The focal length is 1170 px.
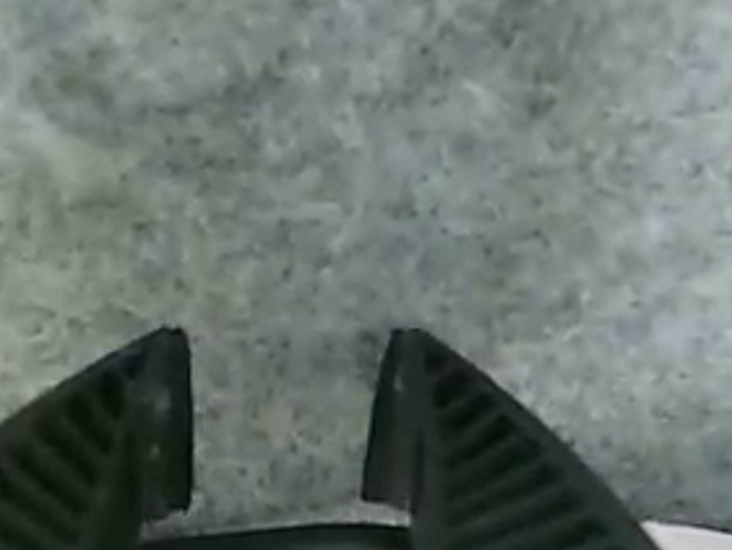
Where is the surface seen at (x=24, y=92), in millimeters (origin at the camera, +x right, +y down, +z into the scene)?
(-34, -18, 115)

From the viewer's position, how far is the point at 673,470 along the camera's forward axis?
0.14m

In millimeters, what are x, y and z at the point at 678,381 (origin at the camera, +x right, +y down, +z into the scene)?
(34, 11, 132)

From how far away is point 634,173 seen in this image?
0.12m

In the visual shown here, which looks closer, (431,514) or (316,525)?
(431,514)

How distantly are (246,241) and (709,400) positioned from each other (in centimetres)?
5.4

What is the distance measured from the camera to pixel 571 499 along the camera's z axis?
104 millimetres

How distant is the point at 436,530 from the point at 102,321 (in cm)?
4.3

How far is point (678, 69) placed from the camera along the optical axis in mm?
121

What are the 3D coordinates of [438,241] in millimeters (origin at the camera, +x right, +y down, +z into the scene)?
(8, -4, 125)

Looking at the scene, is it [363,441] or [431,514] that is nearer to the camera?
[431,514]

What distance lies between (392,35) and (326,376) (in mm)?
37

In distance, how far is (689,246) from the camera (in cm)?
12.8

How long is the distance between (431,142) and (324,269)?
0.02m

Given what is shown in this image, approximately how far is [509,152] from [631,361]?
0.090 ft

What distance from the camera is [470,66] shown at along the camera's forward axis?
0.12m

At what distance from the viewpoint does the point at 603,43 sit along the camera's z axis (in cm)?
12.0

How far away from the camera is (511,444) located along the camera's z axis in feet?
0.36

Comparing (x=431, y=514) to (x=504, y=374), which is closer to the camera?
(x=431, y=514)

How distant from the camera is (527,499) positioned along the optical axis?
0.10 meters
